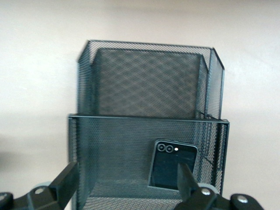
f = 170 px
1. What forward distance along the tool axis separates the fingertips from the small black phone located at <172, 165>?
Approximately 107 mm.
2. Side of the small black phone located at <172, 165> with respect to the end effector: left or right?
Hmm, right.
